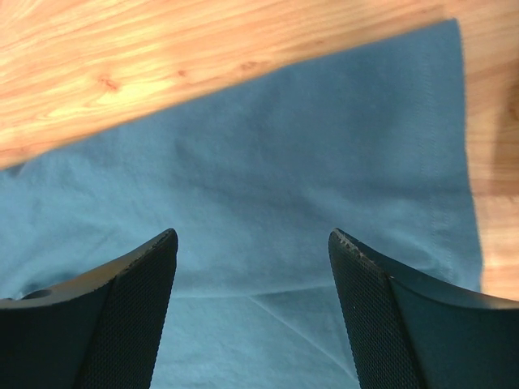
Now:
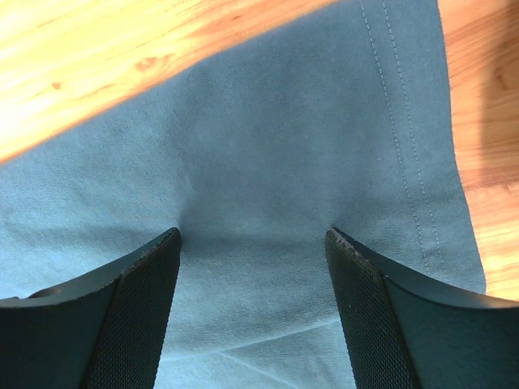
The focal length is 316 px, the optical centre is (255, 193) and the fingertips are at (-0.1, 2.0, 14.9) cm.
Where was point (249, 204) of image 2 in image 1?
[301, 176]
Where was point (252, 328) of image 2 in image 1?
[287, 278]
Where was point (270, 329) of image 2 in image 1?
[301, 280]
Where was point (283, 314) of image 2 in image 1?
[312, 270]
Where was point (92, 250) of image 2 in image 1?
[175, 195]
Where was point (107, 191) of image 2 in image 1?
[198, 149]
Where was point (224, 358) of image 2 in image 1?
[257, 305]
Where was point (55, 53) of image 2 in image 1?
[186, 51]
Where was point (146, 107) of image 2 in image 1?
[241, 93]
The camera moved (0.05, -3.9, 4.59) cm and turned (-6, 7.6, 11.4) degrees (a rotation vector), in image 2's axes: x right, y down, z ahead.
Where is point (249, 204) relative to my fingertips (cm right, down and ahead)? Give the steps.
In image 1: (301, 176)
Lens distortion: small
With the camera's turn undone = (301, 176) rotated by (6, -7.6, -11.4) degrees = (252, 138)
Parallax in y = 138 - 204 = -66 px
Pixels from centre = 138 - 193 = -55 px
Depth = (focal length * move down - pixels from centre * move ahead) / parallax = (316 * (-3.9) - (-55) * 4.59) / (-66) = (-1232.4 - (-252.45)) / (-66) = -979.95 / (-66) = 14.8 cm
Right of the camera = (x - centre x) * depth / focal length = (249 - 255) * 14.8 / 316 = -0.3 cm
Down from the camera = (y - centre y) * depth / focal length = (204 - 193) * 14.8 / 316 = 0.5 cm
Offset = (right, down, depth) - fingertips = (-0.3, 0.5, 14.8) - (-0.1, 2.0, 14.9) = (-0.2, -1.5, -0.1) cm
If I closed now, would that point be between the fingertips? maybe
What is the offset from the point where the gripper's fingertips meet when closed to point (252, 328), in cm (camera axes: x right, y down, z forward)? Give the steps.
In image 1: (287, 278)
Lens distortion: small
With the camera's turn undone = (287, 278) rotated by (6, -7.6, -11.4) degrees = (257, 239)
Parallax in y = 239 - 328 = -89 px
Pixels from centre = 239 - 193 = 46 px
Depth = (focal length * move down - pixels from centre * move ahead) / parallax = (316 * (-3.9) - 46 * 4.59) / (-89) = (-1232.4 - 211.14) / (-89) = -1443.54 / (-89) = 16.2 cm
Right of the camera = (x - centre x) * depth / focal length = (252 - 255) * 16.2 / 316 = -0.2 cm
Down from the camera = (y - centre y) * depth / focal length = (328 - 193) * 16.2 / 316 = 6.9 cm
Offset = (right, down, depth) - fingertips = (-0.2, 6.9, 16.2) - (-0.1, 2.0, 14.9) = (-0.1, 4.9, 1.3) cm
If I closed now, would that point be between the fingertips? no
